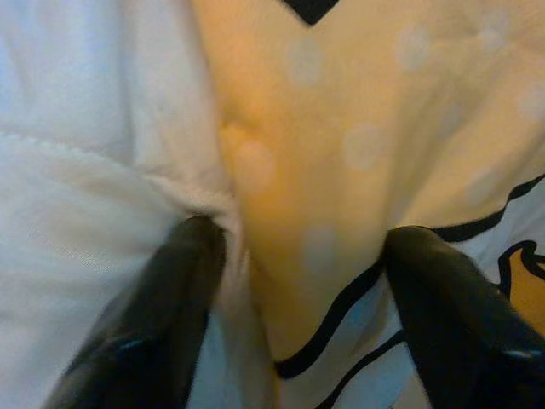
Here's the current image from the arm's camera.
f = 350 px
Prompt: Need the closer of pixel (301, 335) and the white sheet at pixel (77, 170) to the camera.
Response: The white sheet at pixel (77, 170).

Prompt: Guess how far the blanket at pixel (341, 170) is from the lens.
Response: Approximately 84 mm.

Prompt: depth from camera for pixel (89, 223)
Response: Approximately 82 mm.

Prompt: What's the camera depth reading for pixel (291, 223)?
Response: Approximately 87 mm.

